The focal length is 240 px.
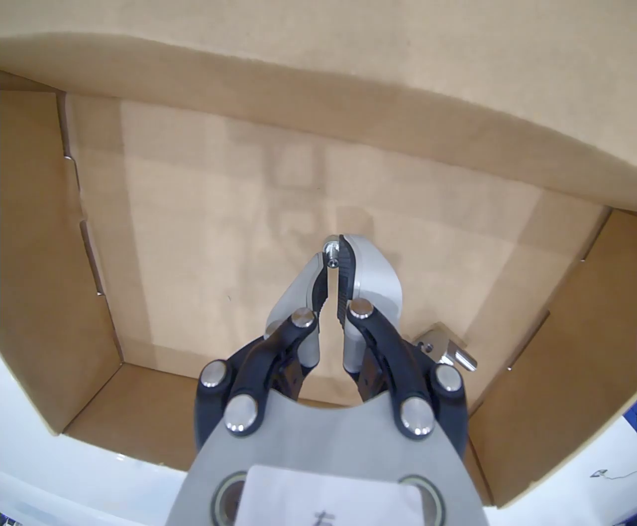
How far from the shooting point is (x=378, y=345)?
0.253 feet

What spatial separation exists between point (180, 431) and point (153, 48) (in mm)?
210

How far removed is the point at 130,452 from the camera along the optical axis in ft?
0.449

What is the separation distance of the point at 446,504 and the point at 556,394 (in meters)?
0.153

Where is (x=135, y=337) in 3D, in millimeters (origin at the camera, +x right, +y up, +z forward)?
(-143, -66, 170)

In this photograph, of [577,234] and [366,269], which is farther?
[577,234]

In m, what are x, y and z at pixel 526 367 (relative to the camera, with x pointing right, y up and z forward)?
(0.140, -0.081, 0.158)

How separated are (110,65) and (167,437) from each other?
206 mm

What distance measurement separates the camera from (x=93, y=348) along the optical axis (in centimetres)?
15.0

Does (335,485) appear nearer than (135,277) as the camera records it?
Yes

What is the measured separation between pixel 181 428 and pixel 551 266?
0.860ft

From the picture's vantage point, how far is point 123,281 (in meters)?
0.149

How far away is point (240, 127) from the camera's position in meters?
0.110

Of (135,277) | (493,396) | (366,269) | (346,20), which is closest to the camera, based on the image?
(346,20)

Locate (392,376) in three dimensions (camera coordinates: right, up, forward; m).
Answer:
(0.020, -0.036, 0.068)

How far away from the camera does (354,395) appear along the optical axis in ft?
0.618

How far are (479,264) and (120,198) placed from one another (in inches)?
8.21

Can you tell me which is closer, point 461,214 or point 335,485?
point 335,485

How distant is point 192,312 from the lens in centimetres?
15.9

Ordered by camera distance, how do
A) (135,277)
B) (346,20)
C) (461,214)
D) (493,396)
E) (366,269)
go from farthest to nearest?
(493,396) → (135,277) → (461,214) → (366,269) → (346,20)

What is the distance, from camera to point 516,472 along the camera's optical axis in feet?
0.470

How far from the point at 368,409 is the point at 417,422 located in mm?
12

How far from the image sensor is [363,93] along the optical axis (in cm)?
5.6
